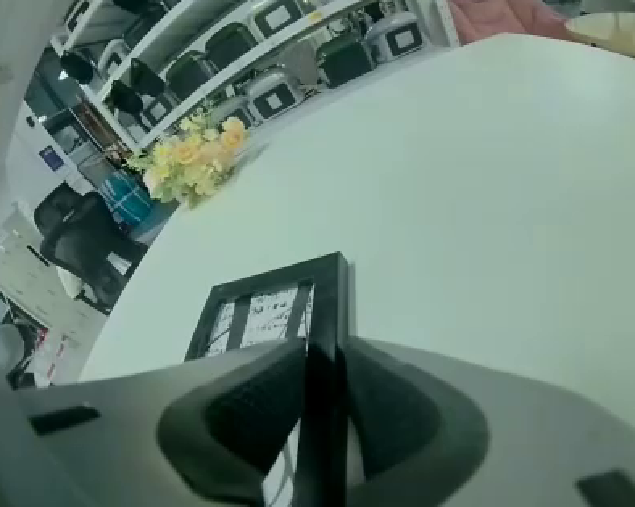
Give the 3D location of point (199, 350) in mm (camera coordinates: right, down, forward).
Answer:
(-76, 64, 146)

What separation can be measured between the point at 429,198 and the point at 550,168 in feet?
0.299

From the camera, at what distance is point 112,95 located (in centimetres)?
99.7

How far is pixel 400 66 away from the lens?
1.017 m

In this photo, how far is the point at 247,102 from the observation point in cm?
129.1

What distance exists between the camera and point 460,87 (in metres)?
0.241

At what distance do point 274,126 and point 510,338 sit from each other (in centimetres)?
147.1

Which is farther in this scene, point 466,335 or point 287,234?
point 287,234

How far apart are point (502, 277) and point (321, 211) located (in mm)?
157

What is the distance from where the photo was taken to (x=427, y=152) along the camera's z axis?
198mm

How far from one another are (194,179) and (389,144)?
337mm

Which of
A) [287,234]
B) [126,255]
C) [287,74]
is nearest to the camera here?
[287,234]

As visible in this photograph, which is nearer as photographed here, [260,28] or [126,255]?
[260,28]

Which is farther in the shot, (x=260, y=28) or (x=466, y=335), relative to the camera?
(x=260, y=28)

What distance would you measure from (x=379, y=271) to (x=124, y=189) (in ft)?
16.678

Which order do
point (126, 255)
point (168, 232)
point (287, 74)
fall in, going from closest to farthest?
point (168, 232)
point (287, 74)
point (126, 255)

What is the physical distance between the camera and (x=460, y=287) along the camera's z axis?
117mm

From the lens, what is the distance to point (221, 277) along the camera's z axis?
237 millimetres

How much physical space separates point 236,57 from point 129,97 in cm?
67.0

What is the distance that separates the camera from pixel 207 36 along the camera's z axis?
4.082 feet

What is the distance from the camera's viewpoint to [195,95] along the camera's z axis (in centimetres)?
108.6

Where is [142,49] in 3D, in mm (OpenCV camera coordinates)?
(-955, -1052, 862)

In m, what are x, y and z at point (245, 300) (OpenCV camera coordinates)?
(-0.045, 0.030, 0.151)
